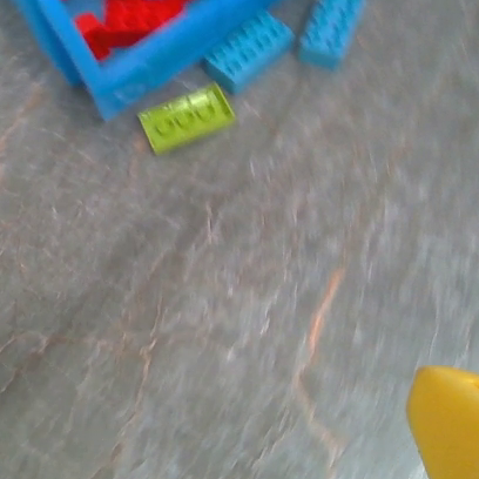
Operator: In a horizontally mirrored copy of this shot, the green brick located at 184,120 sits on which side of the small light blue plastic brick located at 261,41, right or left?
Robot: right
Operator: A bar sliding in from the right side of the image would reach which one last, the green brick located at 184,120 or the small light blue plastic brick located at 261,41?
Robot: the green brick
